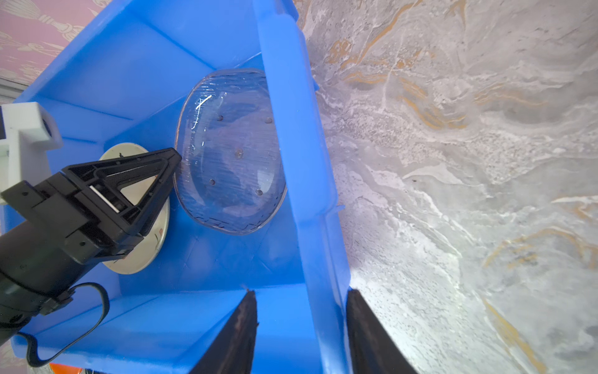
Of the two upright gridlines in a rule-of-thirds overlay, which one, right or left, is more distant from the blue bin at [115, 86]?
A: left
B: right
B
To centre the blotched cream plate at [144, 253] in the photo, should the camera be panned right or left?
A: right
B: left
B
